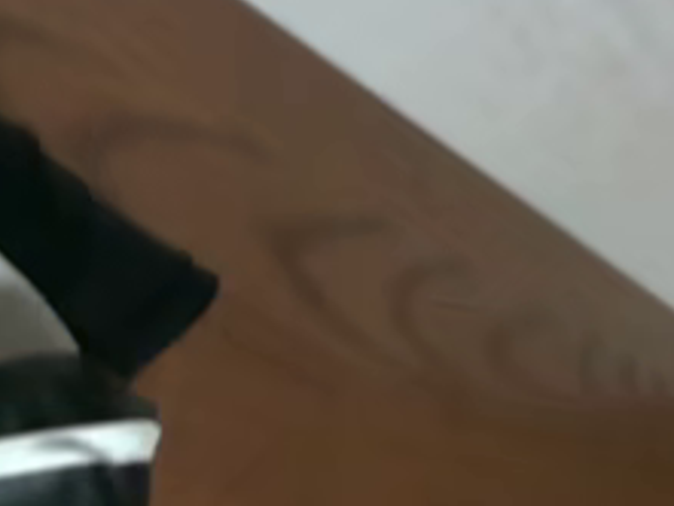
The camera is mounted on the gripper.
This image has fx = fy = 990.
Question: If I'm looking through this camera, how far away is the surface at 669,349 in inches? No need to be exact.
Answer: 34 in

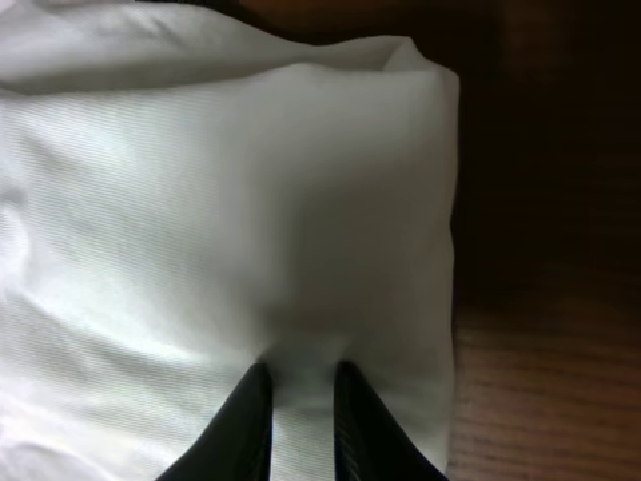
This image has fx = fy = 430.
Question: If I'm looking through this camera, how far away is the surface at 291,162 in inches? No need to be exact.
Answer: 4 in

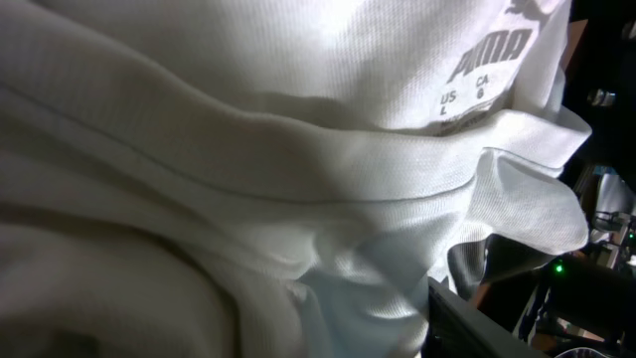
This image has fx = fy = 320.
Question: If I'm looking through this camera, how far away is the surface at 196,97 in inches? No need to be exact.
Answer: 3 in

